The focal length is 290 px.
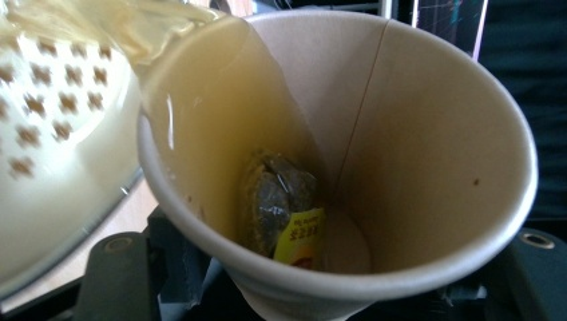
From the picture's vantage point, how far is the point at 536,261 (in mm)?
58

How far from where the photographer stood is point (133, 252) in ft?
0.206

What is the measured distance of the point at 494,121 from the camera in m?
0.070

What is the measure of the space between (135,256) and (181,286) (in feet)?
0.056

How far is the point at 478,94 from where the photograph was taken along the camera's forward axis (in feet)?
0.247

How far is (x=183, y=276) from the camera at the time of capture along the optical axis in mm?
72

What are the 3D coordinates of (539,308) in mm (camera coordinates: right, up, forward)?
(44, -25, 49)

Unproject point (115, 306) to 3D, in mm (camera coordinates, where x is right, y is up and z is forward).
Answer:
(-29, -26, 51)

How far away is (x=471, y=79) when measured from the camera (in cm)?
7.7

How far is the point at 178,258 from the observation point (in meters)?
0.070

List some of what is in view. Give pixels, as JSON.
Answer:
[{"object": "cup", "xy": [373, 121]}, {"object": "wet tea bag", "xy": [278, 201]}, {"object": "strainer", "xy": [54, 141]}]

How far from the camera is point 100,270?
0.058 meters
